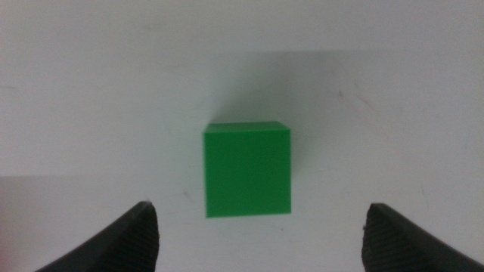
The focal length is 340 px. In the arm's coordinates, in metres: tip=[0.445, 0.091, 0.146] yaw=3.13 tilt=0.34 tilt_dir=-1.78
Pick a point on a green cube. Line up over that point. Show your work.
Green cube: pixel (247, 169)
Going straight down, the gripper lands at: (242, 189)
Offset right in the image ≈ 0.003 m
Offset up in the image ≈ 0.012 m
Image right, in the arm's axes = (cos(yaw), sin(yaw)) = (cos(3.13), sin(3.13)) = (-1.000, 0.012)
Image up, in the arm's axes = (-sin(yaw), cos(yaw)) = (-0.012, -1.000)
Move = offset right · image right + offset up · image up = 0.003 · (-1.000, 0.012) + 0.012 · (-0.012, -1.000) = (-0.003, -0.012) m
Target = tip + move = (0.445, 0.091) + (-0.003, -0.012) = (0.442, 0.079) m
Length of the move = √((-0.003)² + (-0.012)²) = 0.012 m
Lined up before the move (within 0.02 m)? 0.012 < 0.02, so yes
